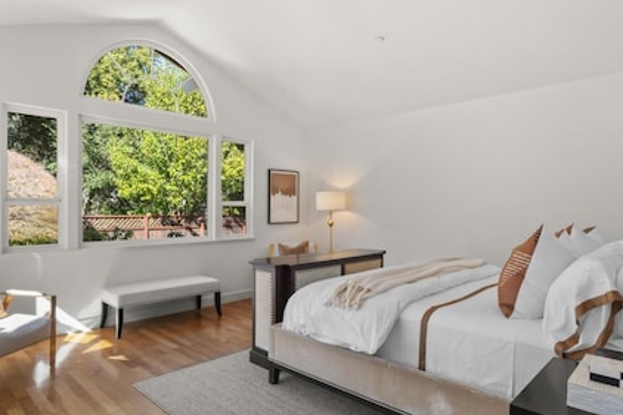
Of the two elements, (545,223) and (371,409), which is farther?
(545,223)

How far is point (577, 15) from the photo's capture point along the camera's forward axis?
11.2 feet

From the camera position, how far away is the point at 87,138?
4.15 meters

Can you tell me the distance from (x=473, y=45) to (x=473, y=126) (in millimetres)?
1045

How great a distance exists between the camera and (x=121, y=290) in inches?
157

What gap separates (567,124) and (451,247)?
5.48ft

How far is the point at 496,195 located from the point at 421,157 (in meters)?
0.99

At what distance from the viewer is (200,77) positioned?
5.10 metres

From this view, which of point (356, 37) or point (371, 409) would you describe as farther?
point (356, 37)

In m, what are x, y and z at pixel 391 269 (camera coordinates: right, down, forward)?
(0.54, 0.43, 2.95)

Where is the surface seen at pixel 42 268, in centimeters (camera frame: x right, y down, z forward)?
(-254, 57, 370)

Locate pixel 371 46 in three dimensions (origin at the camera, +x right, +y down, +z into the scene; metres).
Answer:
(0.58, -1.61, 4.28)

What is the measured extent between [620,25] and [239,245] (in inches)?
172

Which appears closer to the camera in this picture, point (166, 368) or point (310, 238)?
point (166, 368)

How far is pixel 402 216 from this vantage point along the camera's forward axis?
5369 mm

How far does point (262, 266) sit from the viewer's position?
3033 millimetres

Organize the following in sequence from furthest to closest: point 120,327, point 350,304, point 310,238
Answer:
point 310,238 → point 120,327 → point 350,304

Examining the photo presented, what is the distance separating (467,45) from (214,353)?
3.57 meters

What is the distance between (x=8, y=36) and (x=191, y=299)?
3209 millimetres

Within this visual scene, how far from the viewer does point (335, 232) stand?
6.17 meters

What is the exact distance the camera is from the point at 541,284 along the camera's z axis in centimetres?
214

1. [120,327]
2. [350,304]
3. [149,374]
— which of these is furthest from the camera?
[120,327]

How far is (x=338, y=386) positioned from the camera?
8.15 ft
